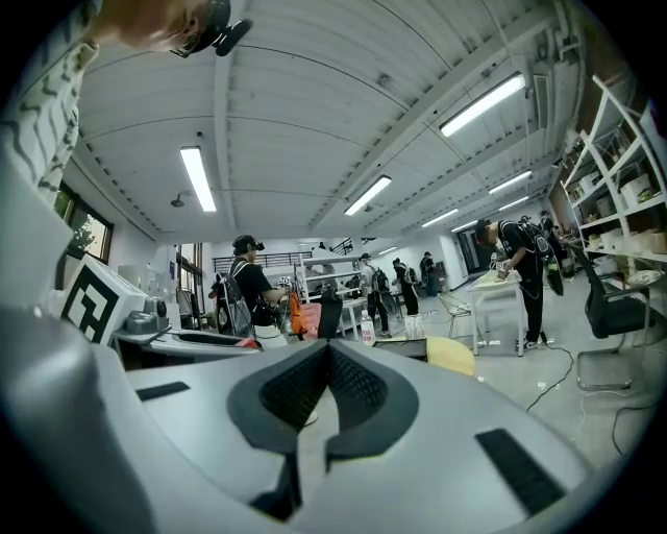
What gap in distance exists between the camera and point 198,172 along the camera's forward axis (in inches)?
48.80

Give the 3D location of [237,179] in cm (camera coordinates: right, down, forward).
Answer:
(-144.9, -128.4, 200.1)

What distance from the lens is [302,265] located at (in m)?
3.299

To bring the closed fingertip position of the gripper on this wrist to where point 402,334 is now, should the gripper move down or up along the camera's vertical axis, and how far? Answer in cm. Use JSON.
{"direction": "down", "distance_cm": 125.0}

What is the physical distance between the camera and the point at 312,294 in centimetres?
361.6

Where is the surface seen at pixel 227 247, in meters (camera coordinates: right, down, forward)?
(-4.352, -0.707, 5.798)

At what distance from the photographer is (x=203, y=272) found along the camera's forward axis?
19.127 feet

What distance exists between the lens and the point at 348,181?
250.1 cm

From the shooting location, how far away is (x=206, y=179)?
4.561ft

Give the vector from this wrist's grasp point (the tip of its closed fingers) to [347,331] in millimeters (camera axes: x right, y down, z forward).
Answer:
(339, 1456, 3307)

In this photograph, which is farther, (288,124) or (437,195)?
(437,195)

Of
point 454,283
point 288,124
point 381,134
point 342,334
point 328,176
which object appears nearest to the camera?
point 288,124

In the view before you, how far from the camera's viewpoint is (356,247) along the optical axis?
4.588 metres

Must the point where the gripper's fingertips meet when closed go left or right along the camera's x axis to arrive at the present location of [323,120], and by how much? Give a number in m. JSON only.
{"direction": "left", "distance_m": 0.099}

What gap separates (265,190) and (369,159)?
175.1cm

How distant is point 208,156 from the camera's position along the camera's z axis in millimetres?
1458

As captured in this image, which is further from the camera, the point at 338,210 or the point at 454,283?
the point at 454,283

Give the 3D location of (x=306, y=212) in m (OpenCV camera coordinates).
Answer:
(-0.589, -1.190, 3.438)

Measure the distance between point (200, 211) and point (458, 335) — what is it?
191.88 inches

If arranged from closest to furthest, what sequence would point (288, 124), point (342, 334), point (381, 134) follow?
point (288, 124) → point (381, 134) → point (342, 334)

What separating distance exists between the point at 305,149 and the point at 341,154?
514mm

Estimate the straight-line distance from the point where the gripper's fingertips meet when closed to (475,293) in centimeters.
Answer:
196.0

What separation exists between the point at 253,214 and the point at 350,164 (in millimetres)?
2172

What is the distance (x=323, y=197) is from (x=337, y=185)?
41.7 centimetres

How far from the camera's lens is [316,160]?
2.013 meters

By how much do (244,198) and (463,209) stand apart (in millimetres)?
6101

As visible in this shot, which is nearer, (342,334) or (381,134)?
(381,134)
